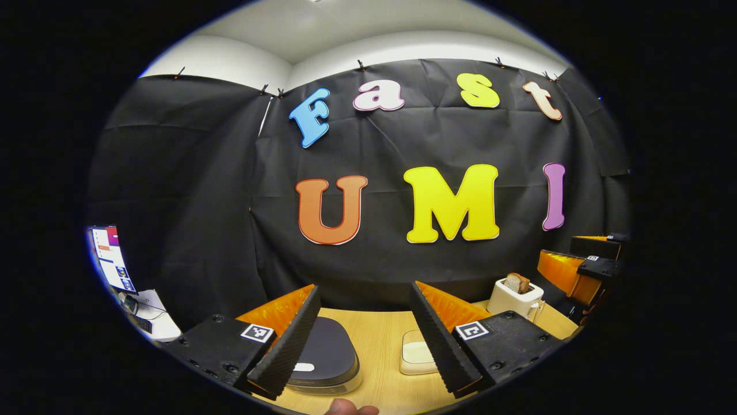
I want the one farther from the camera, the point at x=249, y=303 or the point at x=459, y=189.
Answer: The point at x=249, y=303
What distance separates the point at x=239, y=137 from the camera?
Answer: Roughly 72.6 cm
depth from camera for the point at x=356, y=105
Answer: Roughly 64.4 cm
